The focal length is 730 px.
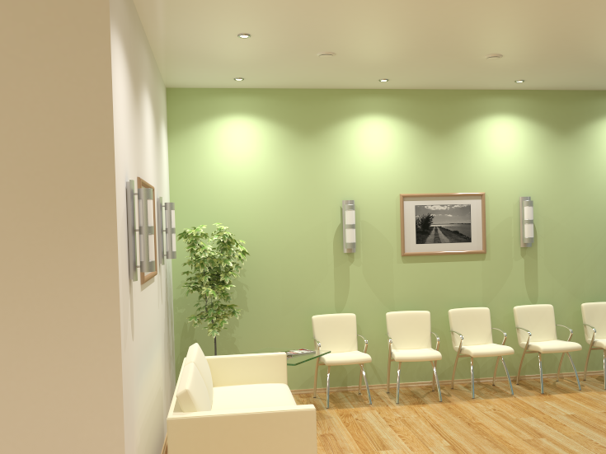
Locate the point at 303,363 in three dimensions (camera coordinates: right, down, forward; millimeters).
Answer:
(10, 1509, 8031)

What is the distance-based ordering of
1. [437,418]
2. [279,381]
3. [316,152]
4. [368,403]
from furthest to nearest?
[316,152]
[368,403]
[437,418]
[279,381]

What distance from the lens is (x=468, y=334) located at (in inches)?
315

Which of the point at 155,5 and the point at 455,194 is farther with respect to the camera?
the point at 455,194

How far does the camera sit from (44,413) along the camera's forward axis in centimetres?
376

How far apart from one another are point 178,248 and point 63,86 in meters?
4.21

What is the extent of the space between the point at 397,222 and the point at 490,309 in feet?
4.85

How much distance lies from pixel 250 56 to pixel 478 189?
126 inches

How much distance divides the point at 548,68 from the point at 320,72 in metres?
2.28

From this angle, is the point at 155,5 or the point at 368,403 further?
the point at 368,403

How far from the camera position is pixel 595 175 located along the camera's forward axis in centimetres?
842

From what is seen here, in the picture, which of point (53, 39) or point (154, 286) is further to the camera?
point (154, 286)

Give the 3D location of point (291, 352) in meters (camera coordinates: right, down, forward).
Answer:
(-0.11, 1.21, 7.04)

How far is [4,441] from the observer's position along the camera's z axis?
374cm

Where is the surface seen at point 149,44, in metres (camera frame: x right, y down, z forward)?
(-1.24, -1.48, 6.07)

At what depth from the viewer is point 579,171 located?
8.40 m

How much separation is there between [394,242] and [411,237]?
0.68ft

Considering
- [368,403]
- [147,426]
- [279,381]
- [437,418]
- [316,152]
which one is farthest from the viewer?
[316,152]

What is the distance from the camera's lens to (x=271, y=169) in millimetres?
7999

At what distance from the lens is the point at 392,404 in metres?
7.35

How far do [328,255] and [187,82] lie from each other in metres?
2.36

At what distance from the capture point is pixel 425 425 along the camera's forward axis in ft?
21.5

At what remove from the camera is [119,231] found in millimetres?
3904
